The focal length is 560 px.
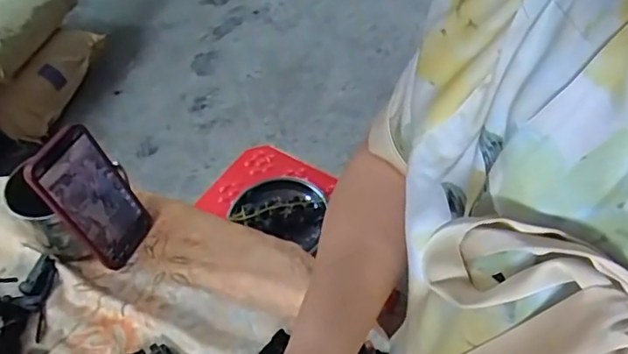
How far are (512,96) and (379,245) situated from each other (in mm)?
138

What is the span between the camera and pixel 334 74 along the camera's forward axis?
6.626 ft

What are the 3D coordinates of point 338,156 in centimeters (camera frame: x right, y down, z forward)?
(8.0, -6.6, 178.8)

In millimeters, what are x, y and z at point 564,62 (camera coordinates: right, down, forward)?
(105, -48, 233)

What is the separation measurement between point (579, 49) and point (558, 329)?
0.114m

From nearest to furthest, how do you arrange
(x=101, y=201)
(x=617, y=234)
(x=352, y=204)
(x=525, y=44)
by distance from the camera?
(x=617, y=234)
(x=525, y=44)
(x=352, y=204)
(x=101, y=201)

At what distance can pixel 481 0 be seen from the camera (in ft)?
0.865

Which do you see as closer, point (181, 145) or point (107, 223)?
point (107, 223)

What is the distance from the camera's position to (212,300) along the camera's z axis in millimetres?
594

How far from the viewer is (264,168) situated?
1142 millimetres

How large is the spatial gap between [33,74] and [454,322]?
77.66 inches

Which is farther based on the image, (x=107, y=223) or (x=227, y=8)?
(x=227, y=8)

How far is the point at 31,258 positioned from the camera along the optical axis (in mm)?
635

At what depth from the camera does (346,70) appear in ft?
6.649

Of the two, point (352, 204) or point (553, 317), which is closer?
point (553, 317)

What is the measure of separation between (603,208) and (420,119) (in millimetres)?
103

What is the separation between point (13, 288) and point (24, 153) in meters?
1.469

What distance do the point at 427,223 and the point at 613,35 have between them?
0.157 metres

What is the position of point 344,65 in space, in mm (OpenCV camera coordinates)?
(111, -410, 2053)

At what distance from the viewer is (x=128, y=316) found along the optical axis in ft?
1.908

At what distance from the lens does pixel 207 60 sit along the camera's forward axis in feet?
7.096

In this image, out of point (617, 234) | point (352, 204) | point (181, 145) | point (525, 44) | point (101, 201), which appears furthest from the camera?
point (181, 145)

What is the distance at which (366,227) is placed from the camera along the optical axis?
1.216 feet
